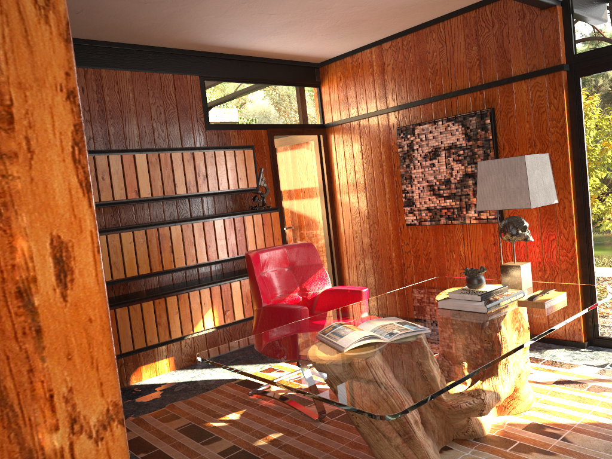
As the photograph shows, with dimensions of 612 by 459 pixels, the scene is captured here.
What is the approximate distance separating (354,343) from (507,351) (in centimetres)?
59

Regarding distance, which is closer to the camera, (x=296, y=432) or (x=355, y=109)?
(x=296, y=432)

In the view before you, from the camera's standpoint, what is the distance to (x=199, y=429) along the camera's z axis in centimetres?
308

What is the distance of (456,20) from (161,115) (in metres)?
2.44

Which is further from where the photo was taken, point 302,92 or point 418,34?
point 302,92

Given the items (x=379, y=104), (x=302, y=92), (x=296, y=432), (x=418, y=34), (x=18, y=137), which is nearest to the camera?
(x=18, y=137)

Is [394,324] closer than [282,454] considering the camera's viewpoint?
Yes

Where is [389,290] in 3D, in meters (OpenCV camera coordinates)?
(0.79, 0.58, 5.03)

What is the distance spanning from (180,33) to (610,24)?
116 inches

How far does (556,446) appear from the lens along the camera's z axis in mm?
2464

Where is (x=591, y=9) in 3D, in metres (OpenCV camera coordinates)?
(1.89, -1.45, 3.49)

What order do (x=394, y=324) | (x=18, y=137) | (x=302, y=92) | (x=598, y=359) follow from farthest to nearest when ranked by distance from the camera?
(x=302, y=92) > (x=598, y=359) > (x=394, y=324) > (x=18, y=137)

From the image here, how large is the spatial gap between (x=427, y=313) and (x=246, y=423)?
4.16ft

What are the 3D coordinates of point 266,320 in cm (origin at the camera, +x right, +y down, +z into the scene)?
(-24, 55, 322)

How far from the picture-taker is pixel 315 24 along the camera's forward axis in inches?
161

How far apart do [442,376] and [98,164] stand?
9.04 ft

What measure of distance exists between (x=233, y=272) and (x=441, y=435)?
2.46 meters

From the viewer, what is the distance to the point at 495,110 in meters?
4.00

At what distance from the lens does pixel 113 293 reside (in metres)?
3.95

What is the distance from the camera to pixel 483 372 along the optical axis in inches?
109

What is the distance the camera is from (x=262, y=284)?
3.38 metres

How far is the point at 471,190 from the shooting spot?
4.16m

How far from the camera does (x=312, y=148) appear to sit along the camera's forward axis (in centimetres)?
548
